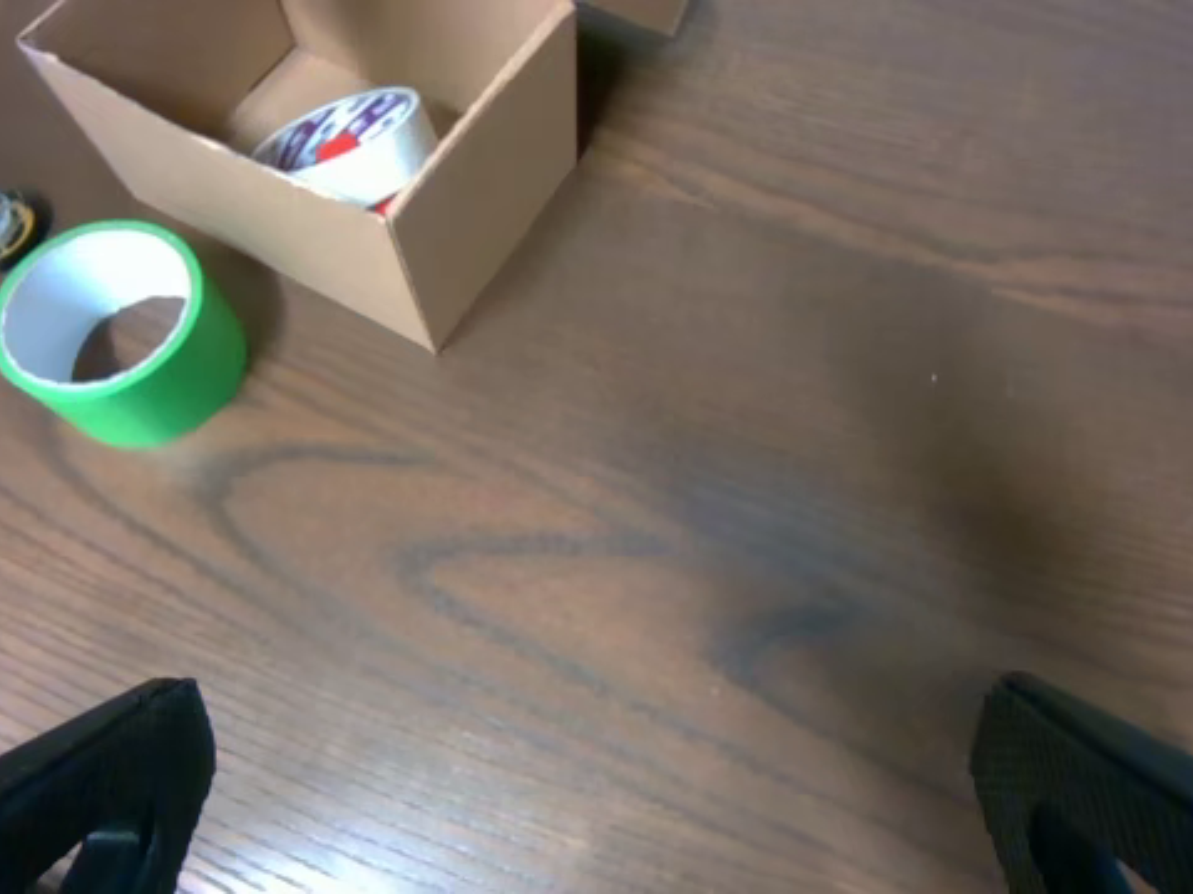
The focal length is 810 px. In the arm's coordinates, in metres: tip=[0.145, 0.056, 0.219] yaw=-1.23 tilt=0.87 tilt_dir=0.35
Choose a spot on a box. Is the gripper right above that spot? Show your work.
Box: pixel (182, 75)
Where the gripper would land: (594, 794)
Gap right in the picture ≈ -0.206 m
Gap up in the picture ≈ 0.327 m
Picture right, in the arm's axes = (cos(yaw), sin(yaw)) = (cos(-1.23), sin(-1.23)) = (0.334, -0.942)
Picture up, in the arm's axes = (-sin(yaw), cos(yaw)) = (0.942, 0.334)
Move = gap right * picture right + gap up * picture up = -0.206 * (0.334, -0.942) + 0.327 * (0.942, 0.334) = (0.239, 0.303) m
New position = tip + move = (0.145, 0.056) + (0.239, 0.303) = (0.384, 0.359) m
Distance to move = sqrt(0.239^2 + 0.303^2) = 0.386 m
Lined up (within 0.02 m)? 0.386 >= 0.02, so no
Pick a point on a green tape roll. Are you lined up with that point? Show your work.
Green tape roll: pixel (115, 261)
Where the gripper would land: (594, 794)
Gap right in the picture ≈ -0.218 m
Gap up in the picture ≈ 0.220 m
Picture right, in the arm's axes = (cos(yaw), sin(yaw)) = (cos(-1.23), sin(-1.23)) = (0.334, -0.942)
Picture up, in the arm's axes = (-sin(yaw), cos(yaw)) = (0.942, 0.334)
Move = gap right * picture right + gap up * picture up = -0.218 * (0.334, -0.942) + 0.220 * (0.942, 0.334) = (0.134, 0.279) m
New position = tip + move = (0.145, 0.056) + (0.134, 0.279) = (0.279, 0.335) m
Distance to move = sqrt(0.134^2 + 0.279^2) = 0.310 m
Lined up (within 0.02 m)? 0.310 >= 0.02, so no
